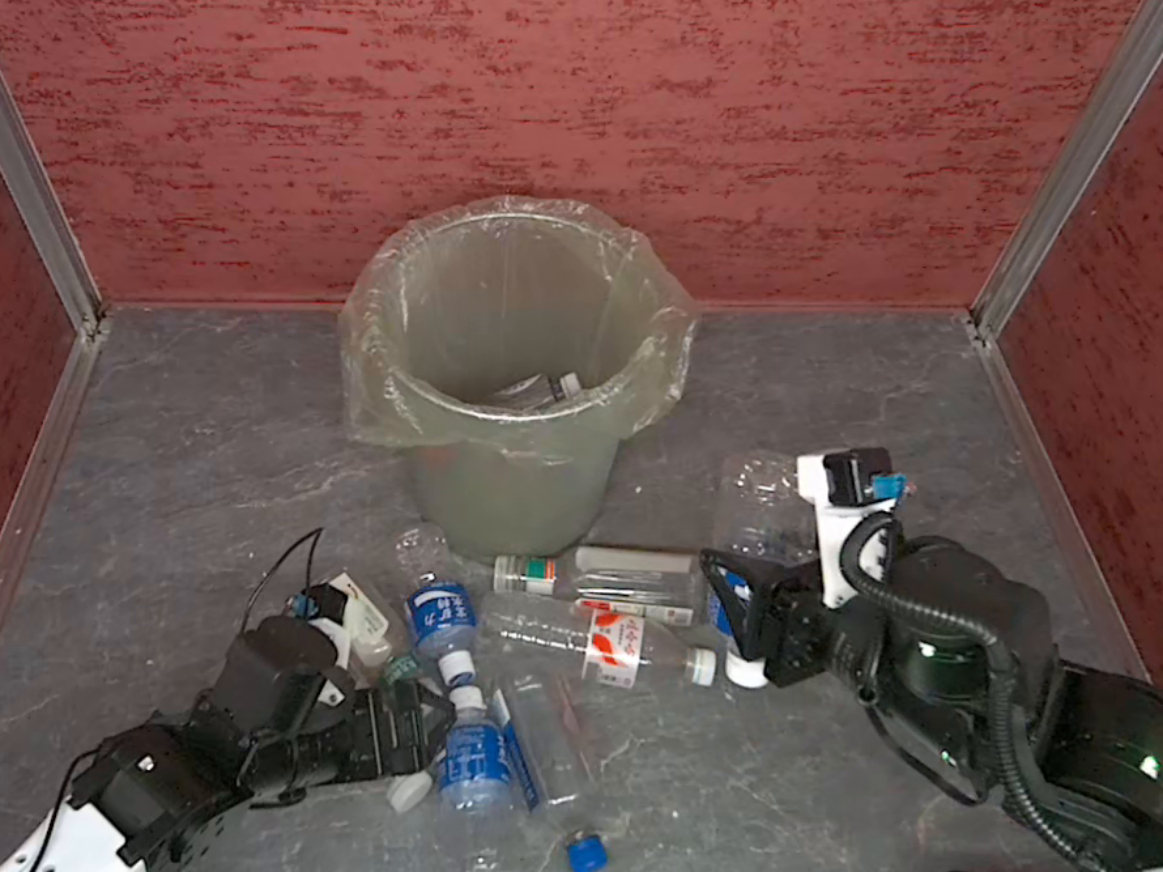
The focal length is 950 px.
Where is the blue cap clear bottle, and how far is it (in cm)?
(548, 723), 86.7 cm
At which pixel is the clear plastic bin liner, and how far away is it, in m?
(478, 331), 1.023 m
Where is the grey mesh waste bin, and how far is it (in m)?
(514, 348), 1.008 m
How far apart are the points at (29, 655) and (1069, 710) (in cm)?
89.5
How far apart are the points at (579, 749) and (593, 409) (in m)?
0.319
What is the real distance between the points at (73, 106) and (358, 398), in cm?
51.1
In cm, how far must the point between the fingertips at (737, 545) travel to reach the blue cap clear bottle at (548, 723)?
30.6
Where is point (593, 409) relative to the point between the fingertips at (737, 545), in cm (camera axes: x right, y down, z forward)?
-8.9, -9.4, 11.6
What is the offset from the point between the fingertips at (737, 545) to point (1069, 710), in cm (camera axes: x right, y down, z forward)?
12.4, 5.6, -18.2
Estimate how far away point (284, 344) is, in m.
1.213
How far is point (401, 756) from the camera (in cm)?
69.8
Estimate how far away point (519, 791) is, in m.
0.843
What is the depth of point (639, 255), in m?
0.883
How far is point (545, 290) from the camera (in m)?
0.950
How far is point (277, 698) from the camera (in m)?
0.611
